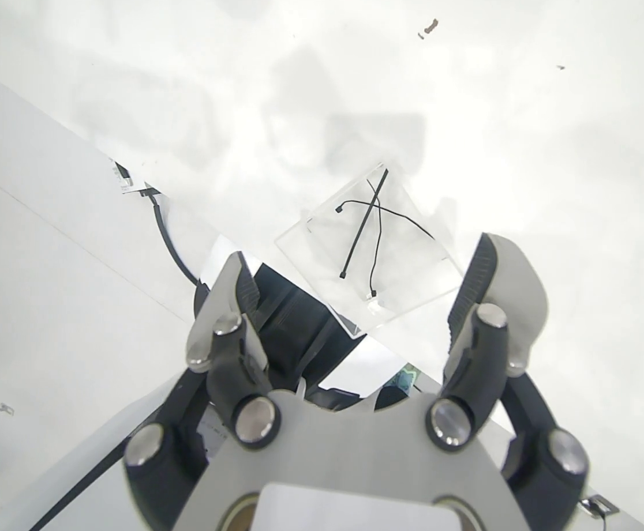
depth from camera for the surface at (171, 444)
Along the camera's viewing axis, the surface at (171, 444) is 75 mm out.

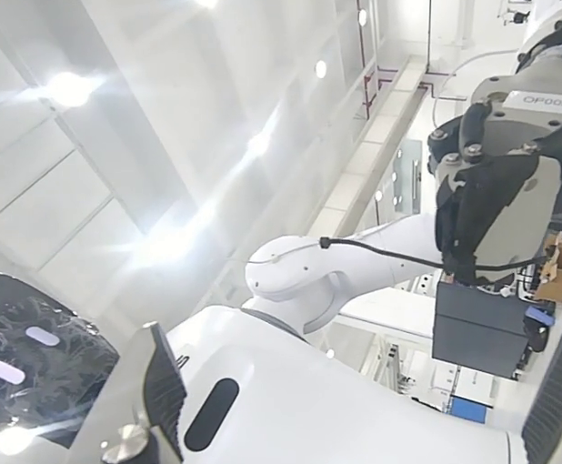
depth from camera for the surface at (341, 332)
Along the camera's viewing axis, the surface at (341, 332) is 6725 mm out.

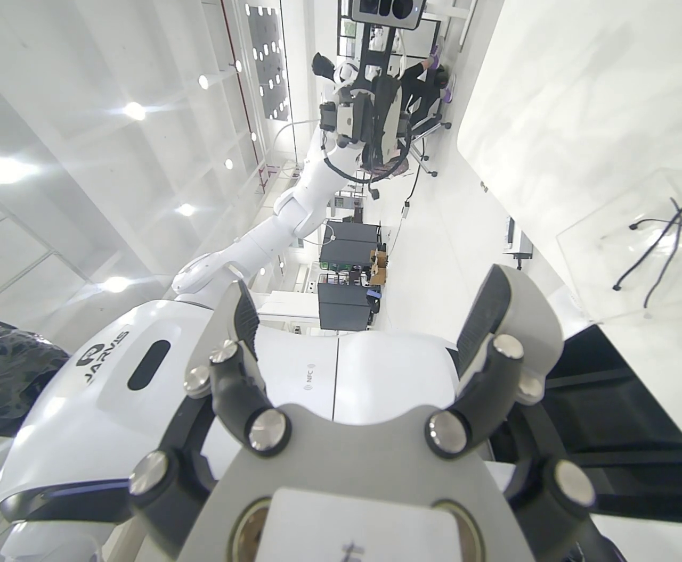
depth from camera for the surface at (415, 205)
Along the camera's viewing axis, the surface at (415, 205) is 3304 mm out.

